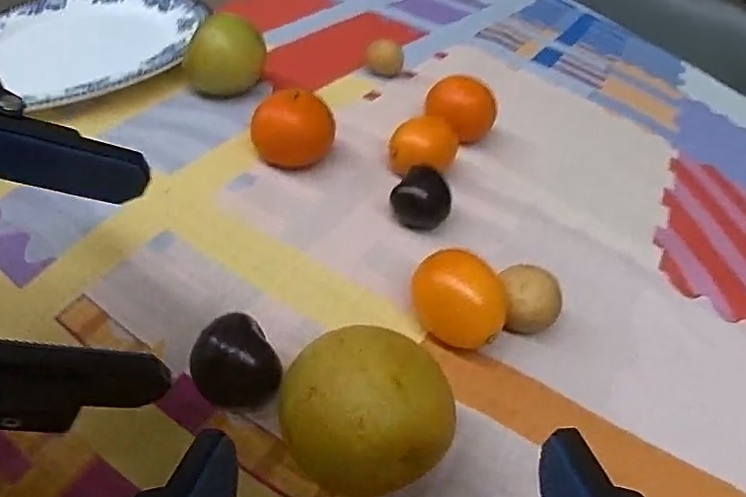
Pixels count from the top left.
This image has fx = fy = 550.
Operator: Does the large yellow-green fruit at (368,404) have a width larger than 3 centimeters?
A. No B. Yes
Robot: B
